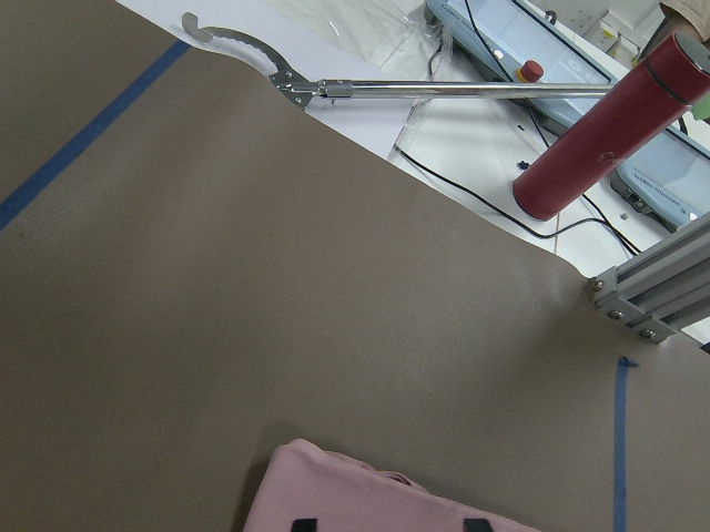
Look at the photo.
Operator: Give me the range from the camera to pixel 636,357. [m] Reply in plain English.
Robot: Pixel 636,357 sits 0.404 m from the camera.
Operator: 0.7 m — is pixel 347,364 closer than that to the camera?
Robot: yes
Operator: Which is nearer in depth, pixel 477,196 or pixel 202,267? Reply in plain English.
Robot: Between pixel 477,196 and pixel 202,267, the one that comes first in depth is pixel 202,267.
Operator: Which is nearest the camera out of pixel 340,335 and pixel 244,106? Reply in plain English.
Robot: Between pixel 340,335 and pixel 244,106, the lens is nearest to pixel 340,335.
